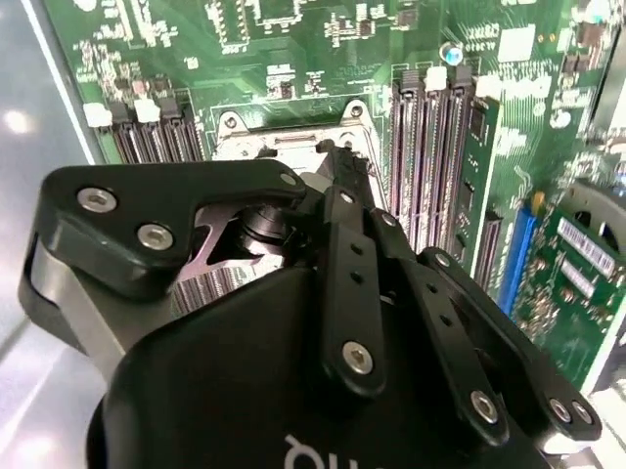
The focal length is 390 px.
Measure how much further back point x=336, y=106 is relative to point x=202, y=194. Roughly is fine.
Approximately 77 mm.
How far does the camera sit from point x=63, y=39? Roughly is fine.
Approximately 153 mm.
How far is point x=262, y=57 from where the picture was taken? Roughly is fine.
Approximately 158 mm.
Point x=99, y=123 nearer to the lens than point x=112, y=364? Return a boolean.
False
